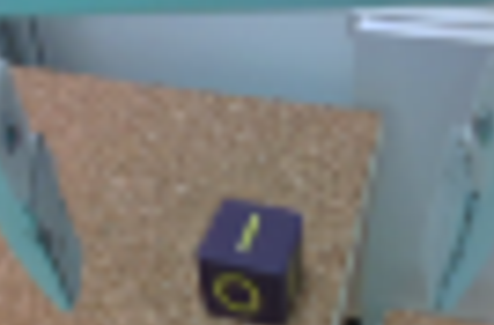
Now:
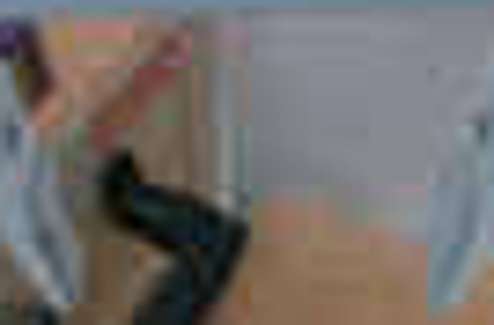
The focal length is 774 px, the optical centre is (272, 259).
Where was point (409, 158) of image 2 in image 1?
out of view
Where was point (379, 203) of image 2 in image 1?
out of view
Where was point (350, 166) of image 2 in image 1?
[482, 272]
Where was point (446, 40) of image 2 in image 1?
out of view
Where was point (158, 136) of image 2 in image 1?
[355, 292]
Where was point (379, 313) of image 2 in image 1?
out of view
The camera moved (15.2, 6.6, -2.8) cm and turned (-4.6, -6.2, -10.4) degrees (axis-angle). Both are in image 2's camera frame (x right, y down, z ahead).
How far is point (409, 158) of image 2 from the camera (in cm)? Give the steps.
Same point in image 1: out of view, so can't triangulate
Estimated depth ≈ 53.5 cm
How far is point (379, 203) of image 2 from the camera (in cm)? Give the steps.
Same point in image 1: out of view, so can't triangulate
Estimated depth ≈ 57.6 cm
